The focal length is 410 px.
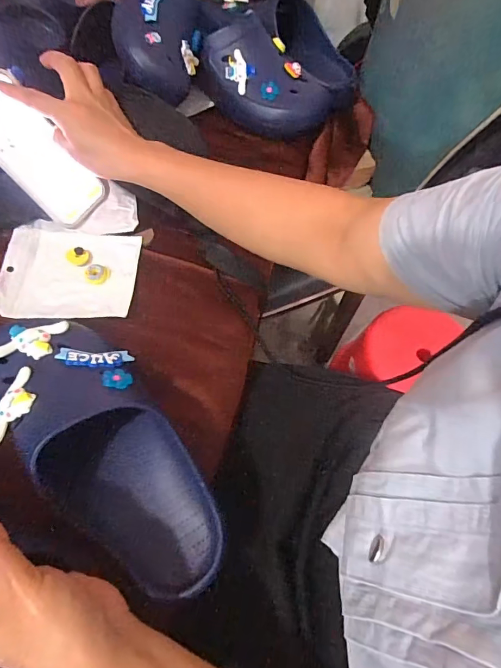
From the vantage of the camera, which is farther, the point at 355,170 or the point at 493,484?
the point at 355,170

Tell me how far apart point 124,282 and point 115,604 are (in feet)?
1.029

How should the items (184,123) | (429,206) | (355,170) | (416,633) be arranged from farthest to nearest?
1. (355,170)
2. (184,123)
3. (429,206)
4. (416,633)

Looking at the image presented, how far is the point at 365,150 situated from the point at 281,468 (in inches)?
20.17

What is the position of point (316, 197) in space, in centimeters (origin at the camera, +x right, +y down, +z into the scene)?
(6.5, -13.7, 40.5)

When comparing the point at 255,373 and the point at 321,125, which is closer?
the point at 255,373

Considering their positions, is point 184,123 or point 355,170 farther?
point 355,170

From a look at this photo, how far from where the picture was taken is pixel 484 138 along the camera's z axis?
47.0 centimetres

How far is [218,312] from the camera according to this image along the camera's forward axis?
0.465 metres

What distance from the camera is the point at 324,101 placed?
1.999 ft

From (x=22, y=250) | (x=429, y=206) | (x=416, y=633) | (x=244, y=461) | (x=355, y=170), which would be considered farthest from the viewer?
(x=355, y=170)

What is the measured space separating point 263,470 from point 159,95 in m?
0.500

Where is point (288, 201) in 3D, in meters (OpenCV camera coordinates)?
(0.038, -0.134, 0.411)

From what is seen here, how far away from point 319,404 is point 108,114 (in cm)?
38.0

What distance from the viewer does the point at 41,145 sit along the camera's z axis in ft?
1.523

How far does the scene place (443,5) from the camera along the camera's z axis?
0.481 metres

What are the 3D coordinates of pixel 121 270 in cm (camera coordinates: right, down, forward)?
(-15.2, -7.5, 47.7)

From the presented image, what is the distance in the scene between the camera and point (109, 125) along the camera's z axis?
414 mm

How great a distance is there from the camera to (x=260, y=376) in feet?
1.575

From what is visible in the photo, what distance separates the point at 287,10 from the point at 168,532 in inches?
28.61

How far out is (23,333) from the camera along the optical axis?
1.188ft

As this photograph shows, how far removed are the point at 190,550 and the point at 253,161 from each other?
20.16 inches

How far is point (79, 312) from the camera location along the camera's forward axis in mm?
443
